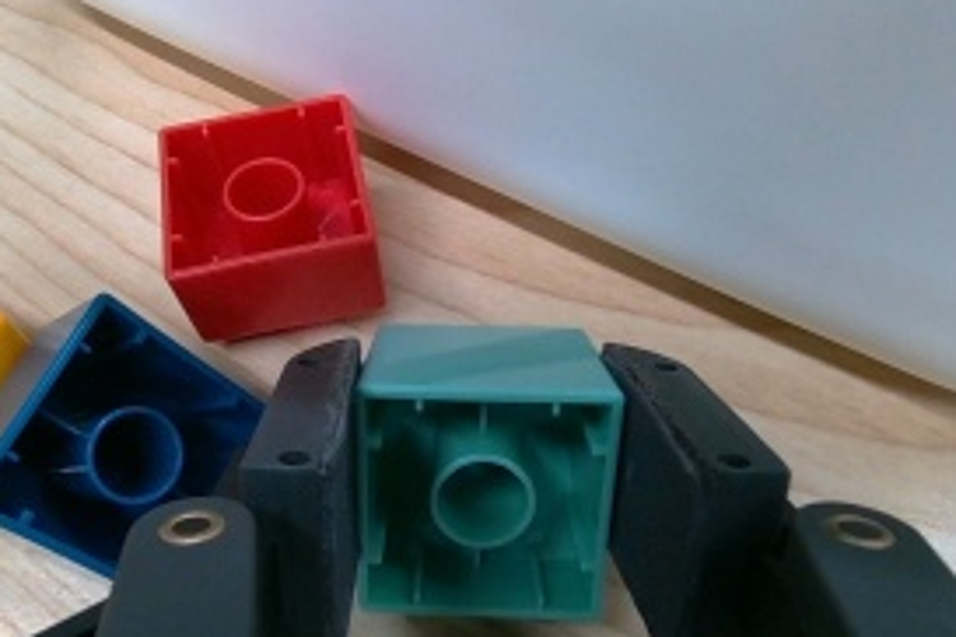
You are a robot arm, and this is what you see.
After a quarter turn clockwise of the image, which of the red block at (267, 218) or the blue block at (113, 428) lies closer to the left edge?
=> The blue block.
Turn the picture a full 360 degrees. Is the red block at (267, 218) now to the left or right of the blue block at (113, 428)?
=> Right.
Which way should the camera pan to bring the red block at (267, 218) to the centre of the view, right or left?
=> Left.
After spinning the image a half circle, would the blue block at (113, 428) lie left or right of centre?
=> Right.
